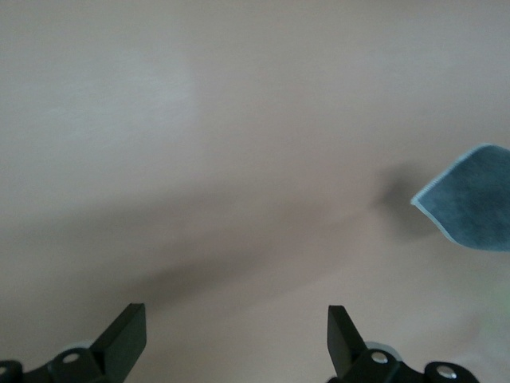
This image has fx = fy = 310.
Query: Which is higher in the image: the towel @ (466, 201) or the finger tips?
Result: The towel @ (466, 201).
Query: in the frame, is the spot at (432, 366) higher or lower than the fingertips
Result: Lower.
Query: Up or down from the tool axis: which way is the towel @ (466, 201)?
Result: Up.
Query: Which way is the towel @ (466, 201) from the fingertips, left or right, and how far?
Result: 0.298 metres right.
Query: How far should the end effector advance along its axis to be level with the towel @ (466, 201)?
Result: Around 0.262 metres.
